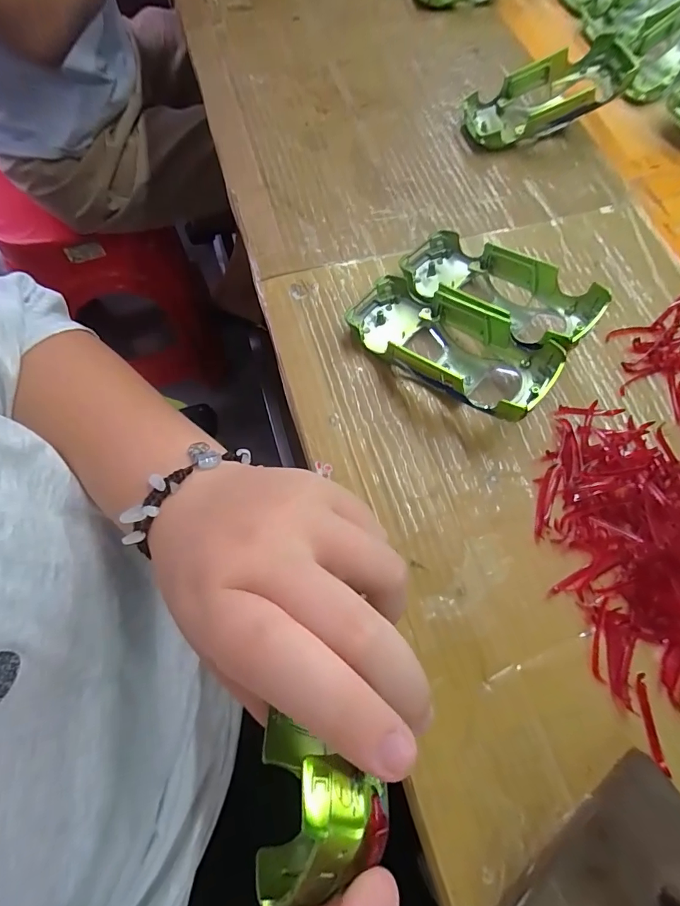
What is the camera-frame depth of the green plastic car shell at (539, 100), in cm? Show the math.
Edges: (465, 137), (629, 52)
True size parallel to the image plane ≈ 15.9 cm
Size in pixels = sqrt((629 - 465)^2 + (137 - 52)^2) = 185 px
Focal length ≈ 430 px
Distance from the camera = focal length * true size / size in pixels = 430 * 15.9 / 185 = 37.0 cm
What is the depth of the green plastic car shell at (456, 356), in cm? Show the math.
Edges: (363, 299), (550, 389)
True size parallel to the image plane ≈ 13.0 cm
Size in pixels = sqrt((550 - 363)^2 + (389 - 299)^2) = 208 px
Distance from the camera = focal length * true size / size in pixels = 430 * 13.0 / 208 = 26.9 cm
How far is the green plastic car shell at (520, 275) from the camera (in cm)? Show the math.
Edges: (412, 252), (593, 326)
True size parallel to the image plane ≈ 13.0 cm
Size in pixels = sqrt((593 - 412)^2 + (326 - 252)^2) = 196 px
Distance from the camera = focal length * true size / size in pixels = 430 * 13.0 / 196 = 28.5 cm
